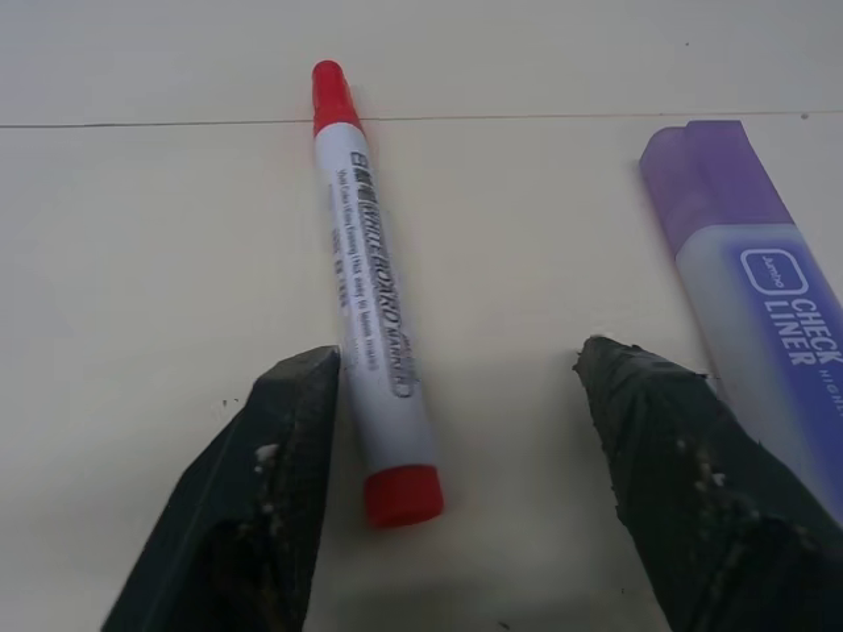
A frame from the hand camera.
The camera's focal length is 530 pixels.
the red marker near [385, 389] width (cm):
1.2
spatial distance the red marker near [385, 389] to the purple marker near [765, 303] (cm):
7.9
